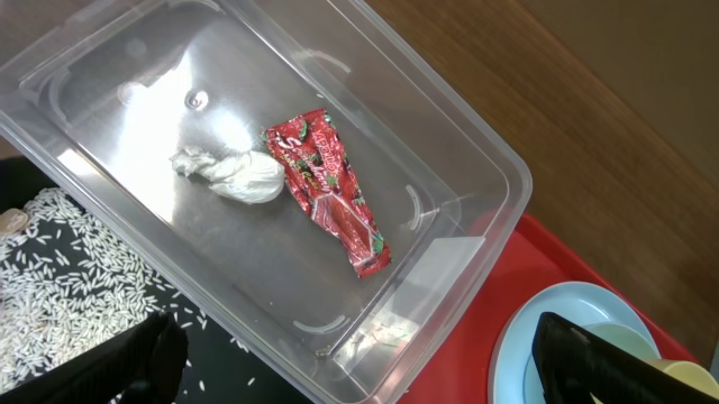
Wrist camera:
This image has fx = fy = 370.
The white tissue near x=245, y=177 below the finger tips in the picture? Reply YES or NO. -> NO.
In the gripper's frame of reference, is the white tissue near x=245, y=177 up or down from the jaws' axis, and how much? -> 2.0 cm down.
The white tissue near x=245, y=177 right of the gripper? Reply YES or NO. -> NO.
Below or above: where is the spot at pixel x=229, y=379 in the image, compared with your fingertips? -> Below.
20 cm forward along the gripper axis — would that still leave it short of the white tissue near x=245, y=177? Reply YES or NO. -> NO.
